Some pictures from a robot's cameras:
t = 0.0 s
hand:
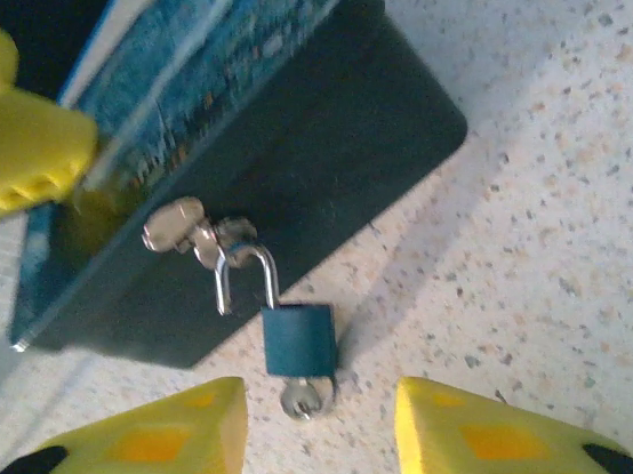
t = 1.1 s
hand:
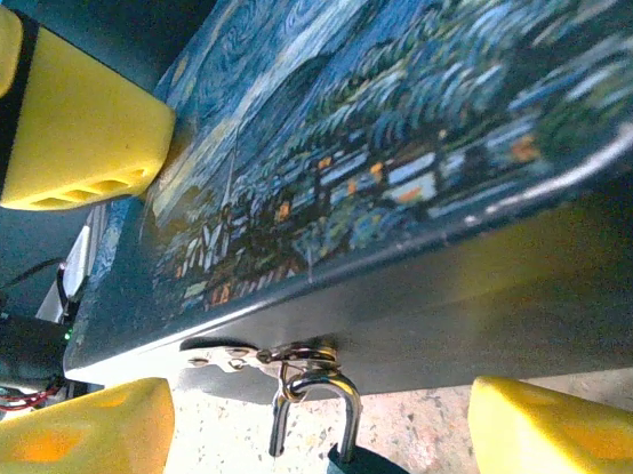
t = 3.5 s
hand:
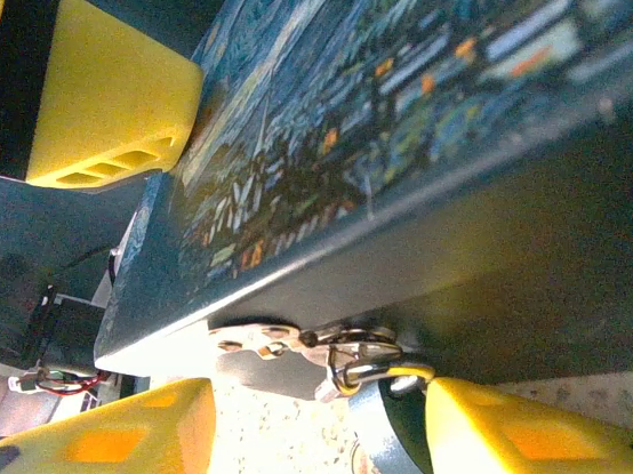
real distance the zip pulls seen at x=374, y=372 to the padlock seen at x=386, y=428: 0.03m
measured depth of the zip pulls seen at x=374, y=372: 0.08m
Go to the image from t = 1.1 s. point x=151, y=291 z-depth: 0.10m
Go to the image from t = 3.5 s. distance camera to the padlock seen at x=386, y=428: 0.10m
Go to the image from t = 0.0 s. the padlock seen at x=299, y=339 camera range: 0.14m
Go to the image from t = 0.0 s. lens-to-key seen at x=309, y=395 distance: 0.15m
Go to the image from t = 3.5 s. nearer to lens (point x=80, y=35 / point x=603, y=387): point x=603, y=387
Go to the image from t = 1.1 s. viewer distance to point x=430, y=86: 0.06m
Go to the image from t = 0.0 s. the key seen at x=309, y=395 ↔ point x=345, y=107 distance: 0.10m
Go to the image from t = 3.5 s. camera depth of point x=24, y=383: 0.38m
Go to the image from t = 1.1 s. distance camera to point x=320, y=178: 0.07m
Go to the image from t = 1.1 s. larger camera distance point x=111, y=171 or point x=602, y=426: point x=111, y=171
